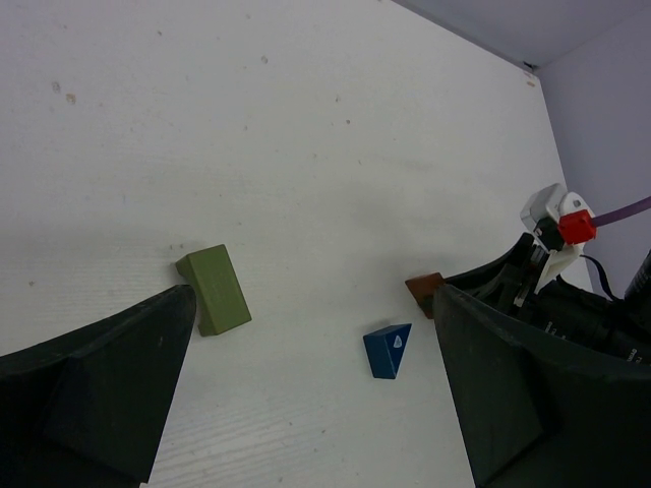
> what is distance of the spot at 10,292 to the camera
I'd say 0.233 m.
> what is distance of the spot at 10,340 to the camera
I'd say 0.228 m.
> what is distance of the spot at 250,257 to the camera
I'd say 0.332 m.
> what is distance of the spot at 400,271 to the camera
I'd say 0.434 m.
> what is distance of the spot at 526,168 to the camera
I'd say 0.676 m.
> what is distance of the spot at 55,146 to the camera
I'd say 0.265 m.
